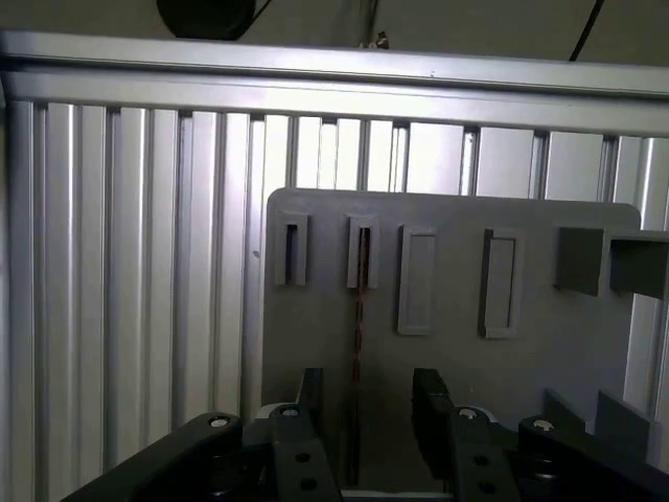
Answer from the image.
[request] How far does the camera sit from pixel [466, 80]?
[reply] I'd estimate 0.225 m.
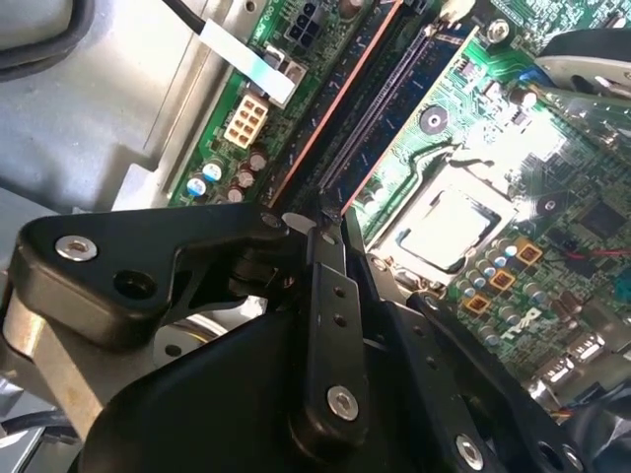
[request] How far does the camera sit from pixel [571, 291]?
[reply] I'd estimate 0.215 m.
